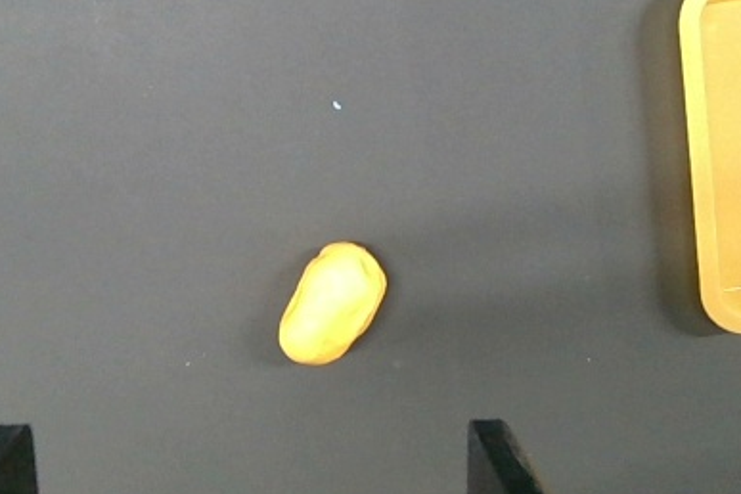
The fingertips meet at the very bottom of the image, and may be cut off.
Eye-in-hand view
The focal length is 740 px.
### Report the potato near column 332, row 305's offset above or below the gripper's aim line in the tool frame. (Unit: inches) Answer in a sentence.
The gripper's vertical error to the potato near column 332, row 305, expressed in its own frame, is 2in down.

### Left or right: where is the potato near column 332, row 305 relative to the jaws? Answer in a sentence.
The potato near column 332, row 305 is positioned to the gripper's right.

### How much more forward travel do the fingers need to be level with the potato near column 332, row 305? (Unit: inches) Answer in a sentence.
The approach-axis offset between the TCP and the potato near column 332, row 305 is 13in.

